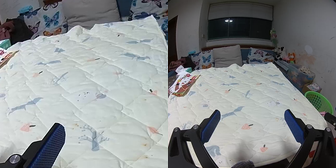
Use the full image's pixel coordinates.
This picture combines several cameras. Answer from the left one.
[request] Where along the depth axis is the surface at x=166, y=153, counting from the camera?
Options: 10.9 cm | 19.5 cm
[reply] 19.5 cm
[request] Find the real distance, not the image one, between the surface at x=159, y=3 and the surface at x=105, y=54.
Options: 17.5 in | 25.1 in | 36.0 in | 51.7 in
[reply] 51.7 in
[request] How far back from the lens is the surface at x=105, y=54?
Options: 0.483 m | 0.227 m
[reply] 0.483 m
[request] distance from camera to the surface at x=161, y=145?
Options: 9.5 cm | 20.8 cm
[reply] 20.8 cm
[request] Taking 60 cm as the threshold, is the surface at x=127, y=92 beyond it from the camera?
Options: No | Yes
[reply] No
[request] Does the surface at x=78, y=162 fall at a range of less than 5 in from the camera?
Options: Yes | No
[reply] No
